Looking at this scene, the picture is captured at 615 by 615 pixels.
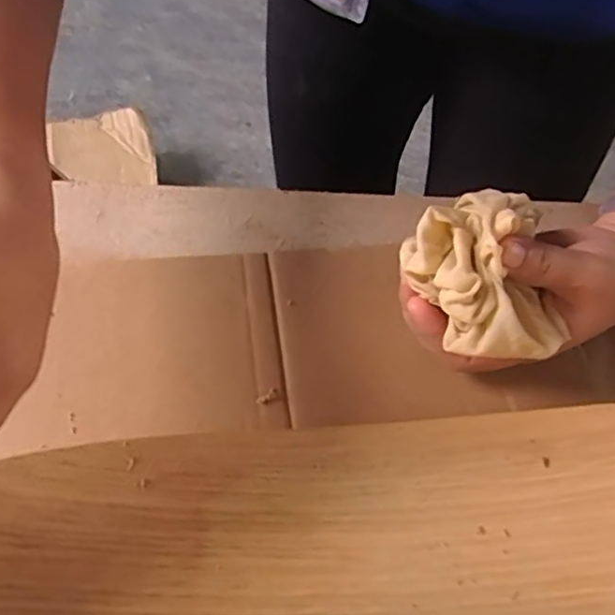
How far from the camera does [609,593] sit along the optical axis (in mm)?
250

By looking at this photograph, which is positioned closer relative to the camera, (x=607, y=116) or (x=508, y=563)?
(x=508, y=563)

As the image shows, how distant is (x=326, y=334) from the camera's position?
0.354m

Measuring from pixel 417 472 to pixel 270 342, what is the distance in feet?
0.363

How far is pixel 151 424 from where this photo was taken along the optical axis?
1.050 ft

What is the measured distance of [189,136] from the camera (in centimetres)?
147.6

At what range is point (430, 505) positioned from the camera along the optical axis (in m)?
0.283

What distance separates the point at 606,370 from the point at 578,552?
0.129 meters

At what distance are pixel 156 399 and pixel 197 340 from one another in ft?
0.136

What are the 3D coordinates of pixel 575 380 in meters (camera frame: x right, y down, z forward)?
(0.155, 0.042, 0.349)

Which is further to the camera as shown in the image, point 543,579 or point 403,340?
point 403,340

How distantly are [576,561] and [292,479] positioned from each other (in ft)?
0.425

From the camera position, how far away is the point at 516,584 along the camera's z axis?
0.256m

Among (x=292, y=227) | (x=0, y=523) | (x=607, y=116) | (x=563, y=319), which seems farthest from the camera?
(x=607, y=116)

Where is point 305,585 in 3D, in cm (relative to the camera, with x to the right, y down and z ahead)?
(-0.1, 11.6, 25.2)

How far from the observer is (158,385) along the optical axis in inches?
13.04

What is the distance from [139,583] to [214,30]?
1.819m

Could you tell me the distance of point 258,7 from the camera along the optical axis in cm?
183.8

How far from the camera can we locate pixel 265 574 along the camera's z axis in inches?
9.94

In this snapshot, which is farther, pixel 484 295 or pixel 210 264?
pixel 210 264

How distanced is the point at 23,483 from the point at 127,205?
0.693ft

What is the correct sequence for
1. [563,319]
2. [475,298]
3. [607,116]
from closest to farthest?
[475,298]
[563,319]
[607,116]

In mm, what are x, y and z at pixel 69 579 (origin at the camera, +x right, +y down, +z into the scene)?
(-92, 106, 235)
